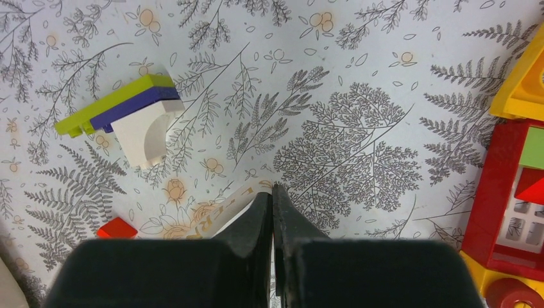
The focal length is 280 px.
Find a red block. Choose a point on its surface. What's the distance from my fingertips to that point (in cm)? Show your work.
Where the fingertips would meet: pixel (273, 191), depth ≈ 14.9 cm
Red block: pixel (116, 229), depth ≈ 25.4 cm
Ahead = object depth - fingertip depth = 25.4 - 14.9 = 10.5 cm
Right of the fingertips ≈ -14.5 cm
Down from the fingertips ≈ 4.8 cm
Distance = √(ahead² + right² + down²) = √(10.5² + (-14.5)² + 4.8²) = 18.5 cm
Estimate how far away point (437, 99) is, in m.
0.203
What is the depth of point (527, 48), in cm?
17.8
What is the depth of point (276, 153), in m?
0.231
